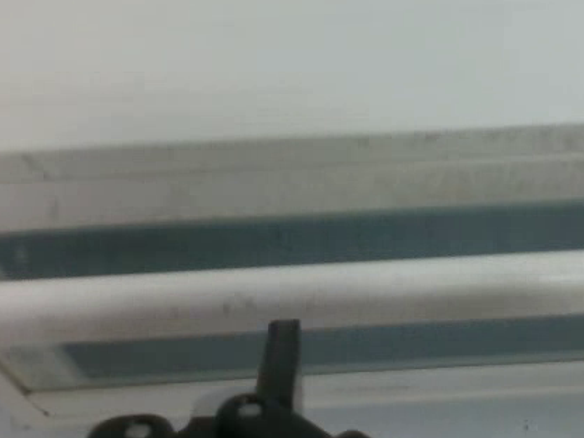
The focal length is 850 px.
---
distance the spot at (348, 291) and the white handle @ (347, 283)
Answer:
0.1 inches
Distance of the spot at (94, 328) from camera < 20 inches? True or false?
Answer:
True
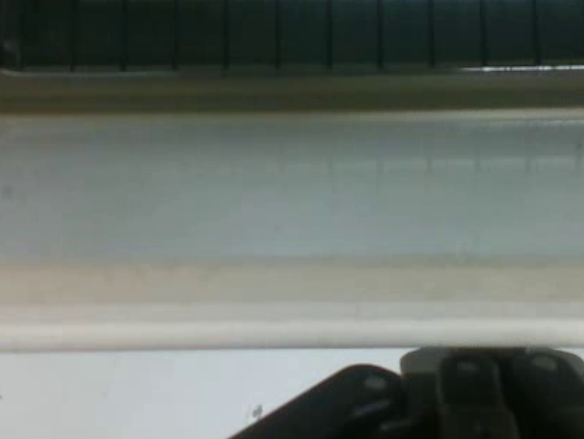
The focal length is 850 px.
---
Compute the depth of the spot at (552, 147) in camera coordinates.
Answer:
15.7 inches, roughly.
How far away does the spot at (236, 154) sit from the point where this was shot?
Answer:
Maybe 16.1 inches.
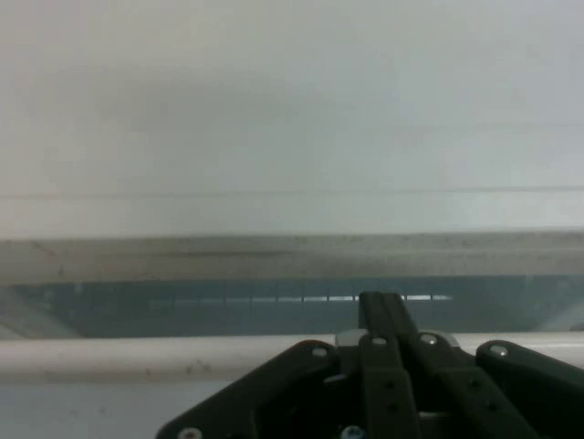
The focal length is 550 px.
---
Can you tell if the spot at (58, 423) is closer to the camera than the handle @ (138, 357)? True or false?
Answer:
False
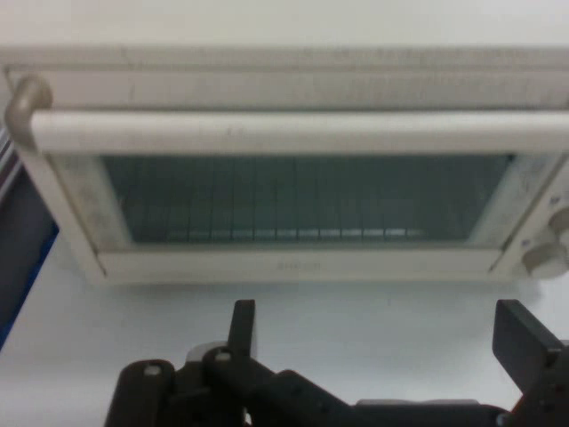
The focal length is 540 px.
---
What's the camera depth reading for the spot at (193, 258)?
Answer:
About 19.9 inches from the camera.
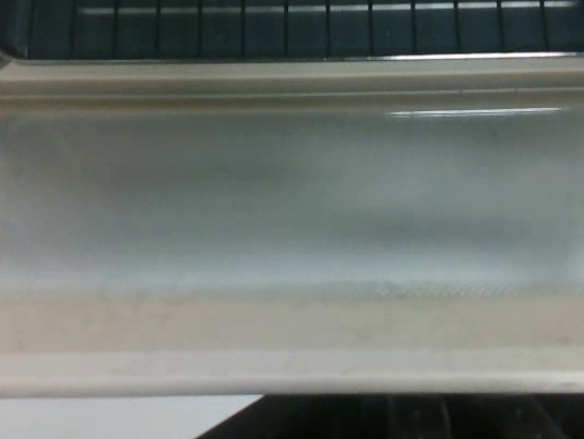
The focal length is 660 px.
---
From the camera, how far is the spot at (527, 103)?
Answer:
About 15.1 inches.
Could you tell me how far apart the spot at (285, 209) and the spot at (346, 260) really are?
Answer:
Best guess: 1.8 inches.
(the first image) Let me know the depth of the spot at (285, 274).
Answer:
11.1 inches or so.
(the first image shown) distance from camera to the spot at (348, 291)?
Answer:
I'd say 11.0 inches.
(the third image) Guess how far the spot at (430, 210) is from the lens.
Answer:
Around 9.7 inches.
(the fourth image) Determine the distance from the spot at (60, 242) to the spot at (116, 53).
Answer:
My estimate is 13.1 inches.
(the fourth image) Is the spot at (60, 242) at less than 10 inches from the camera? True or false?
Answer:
False
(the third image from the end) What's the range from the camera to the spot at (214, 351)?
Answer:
Somewhere near 9.2 inches.
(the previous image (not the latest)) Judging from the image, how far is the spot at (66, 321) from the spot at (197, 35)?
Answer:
Around 13.8 inches.
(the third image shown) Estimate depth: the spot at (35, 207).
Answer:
Roughly 9.7 inches.
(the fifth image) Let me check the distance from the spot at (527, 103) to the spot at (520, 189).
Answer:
Roughly 2.1 inches.
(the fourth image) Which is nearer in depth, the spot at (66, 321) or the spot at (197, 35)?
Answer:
Closer: the spot at (197, 35)
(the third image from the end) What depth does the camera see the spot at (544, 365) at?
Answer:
Looks like 5.0 inches.
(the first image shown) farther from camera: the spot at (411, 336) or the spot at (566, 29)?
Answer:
That would be the spot at (411, 336).
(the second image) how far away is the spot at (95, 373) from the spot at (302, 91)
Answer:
approx 6.4 inches
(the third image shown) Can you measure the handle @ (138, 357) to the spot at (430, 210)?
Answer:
Estimated: 5.6 inches.
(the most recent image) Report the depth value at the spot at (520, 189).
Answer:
Maybe 14.6 inches.
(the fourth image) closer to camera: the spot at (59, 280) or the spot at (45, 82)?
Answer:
The nearer one is the spot at (45, 82).
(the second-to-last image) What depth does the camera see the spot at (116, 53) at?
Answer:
Somewhere near 13.0 inches.
